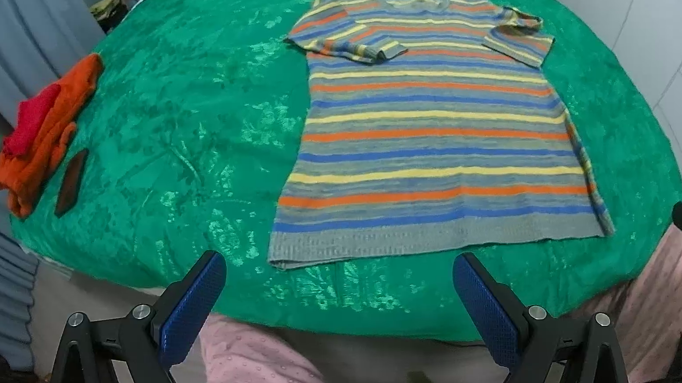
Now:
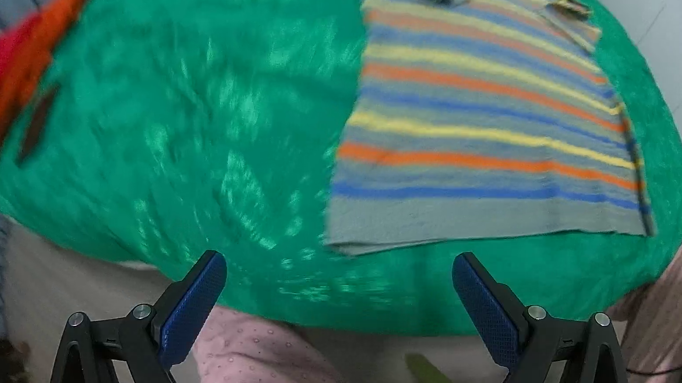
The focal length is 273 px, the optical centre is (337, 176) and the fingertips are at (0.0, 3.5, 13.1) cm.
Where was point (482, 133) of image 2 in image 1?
[394, 175]
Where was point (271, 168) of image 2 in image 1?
[240, 215]
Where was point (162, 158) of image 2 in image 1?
[173, 213]
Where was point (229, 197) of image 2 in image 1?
[214, 235]
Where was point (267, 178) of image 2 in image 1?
[237, 222]
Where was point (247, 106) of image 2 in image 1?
[226, 173]
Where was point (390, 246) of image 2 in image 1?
[311, 262]
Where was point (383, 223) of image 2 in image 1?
[307, 247]
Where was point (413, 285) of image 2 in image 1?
[333, 290]
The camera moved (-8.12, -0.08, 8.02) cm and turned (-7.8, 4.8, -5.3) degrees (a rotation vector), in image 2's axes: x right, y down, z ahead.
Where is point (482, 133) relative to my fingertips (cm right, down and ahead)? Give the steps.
Same point in image 1: (394, 175)
Lens distortion: too large to triangulate
Depth by eye ~ 19.7 cm
Right of the camera ~ 11.7 cm
Down from the camera ~ -3.5 cm
Offset = (right, down, depth) - fingertips = (11.7, -3.5, 19.7) - (0.0, 3.5, 13.1) = (11.7, -7.0, 6.6) cm
Between the fingers? no
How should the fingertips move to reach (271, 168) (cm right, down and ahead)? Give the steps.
Same point in image 1: (240, 215)
Lens distortion: too large to triangulate
Depth by eye ~ 18.4 cm
Right of the camera ~ -4.6 cm
Down from the camera ~ -0.6 cm
Offset = (right, down, depth) - fingertips = (-4.6, -0.6, 18.4) - (0.0, 3.5, 13.1) = (-4.6, -4.1, 5.3) cm
Between the fingers? no
